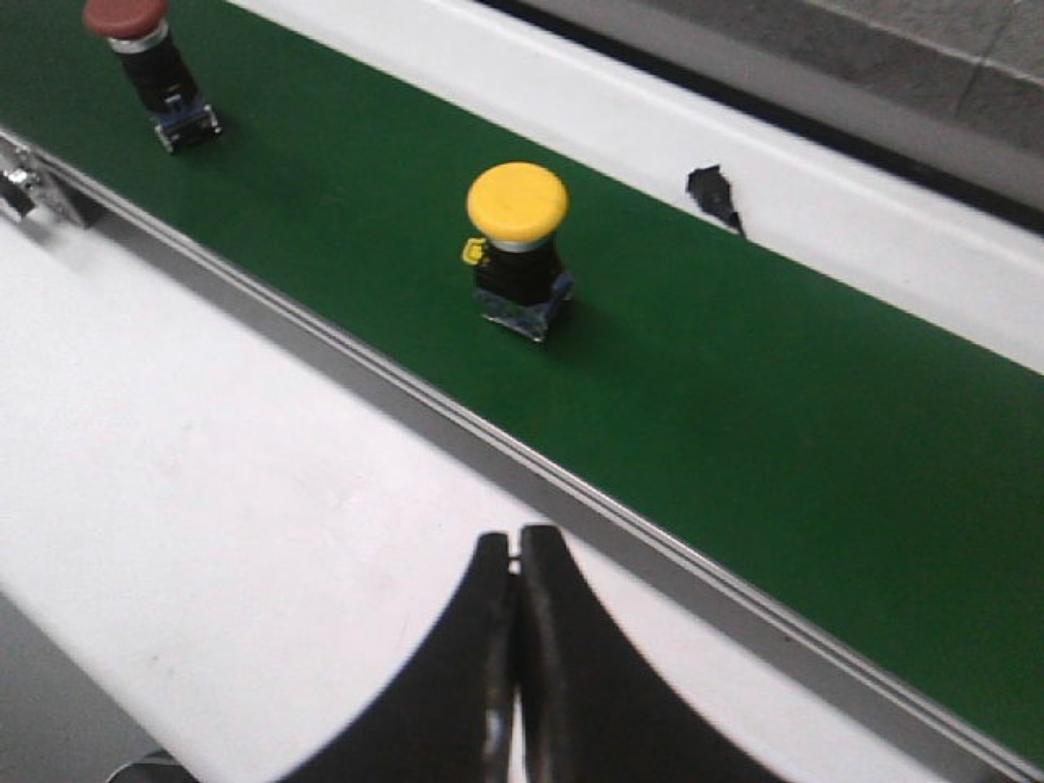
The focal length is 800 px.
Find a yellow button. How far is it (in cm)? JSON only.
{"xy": [516, 203], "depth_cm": 29.1}
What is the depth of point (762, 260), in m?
0.373
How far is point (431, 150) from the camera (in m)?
0.421
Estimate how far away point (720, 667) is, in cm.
35.2
